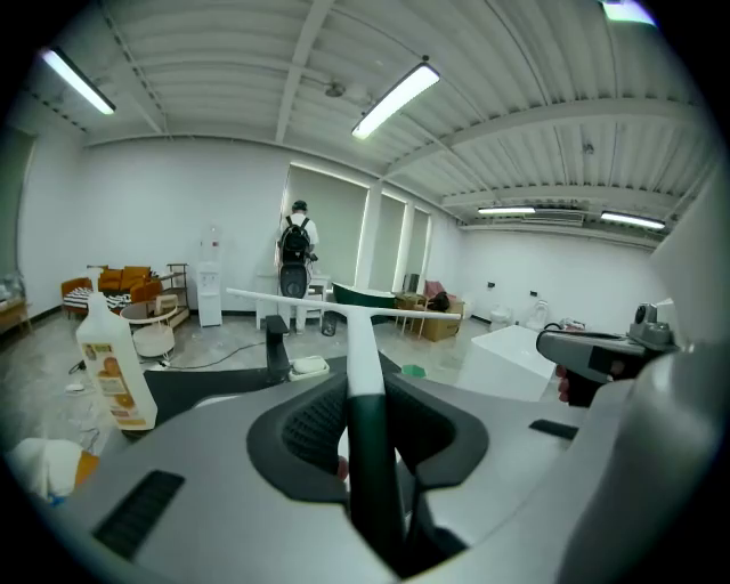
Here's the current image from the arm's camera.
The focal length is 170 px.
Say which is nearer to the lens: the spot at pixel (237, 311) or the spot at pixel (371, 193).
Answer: The spot at pixel (237, 311).
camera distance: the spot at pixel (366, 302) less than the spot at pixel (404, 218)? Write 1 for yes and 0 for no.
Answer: 1
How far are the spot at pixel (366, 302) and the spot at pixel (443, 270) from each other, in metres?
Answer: 3.39 metres.
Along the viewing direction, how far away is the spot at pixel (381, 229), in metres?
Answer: 3.90 metres.
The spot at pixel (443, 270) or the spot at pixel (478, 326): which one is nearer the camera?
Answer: The spot at pixel (478, 326).
